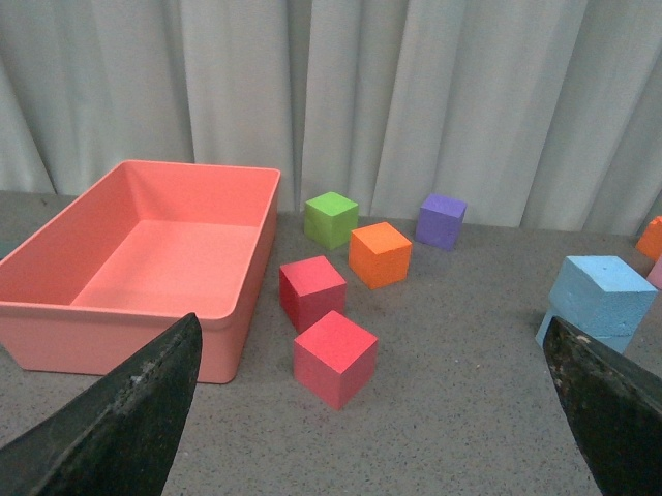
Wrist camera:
| d(the red bin located at <156, 249>, the spot at pixel <56, 259>) | 0.15 m |
| d(the spot at pixel <379, 239>, the spot at pixel <451, 19>) | 0.31 m |
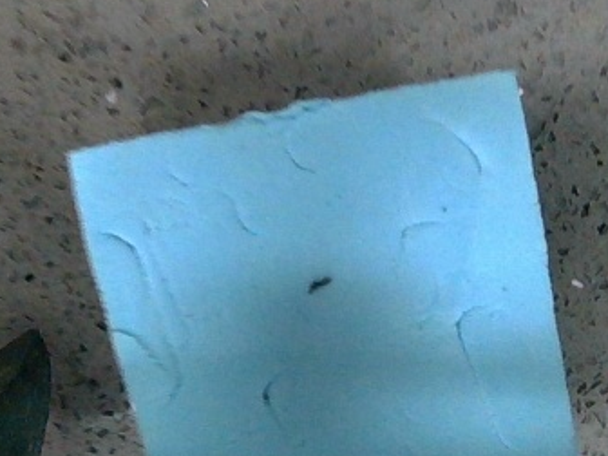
| d(the spot at pixel <8, 138>, the blue block located at <326, 317>) | 0.09 m |
| d(the spot at pixel <422, 42>, the spot at pixel <230, 364>) | 0.09 m |
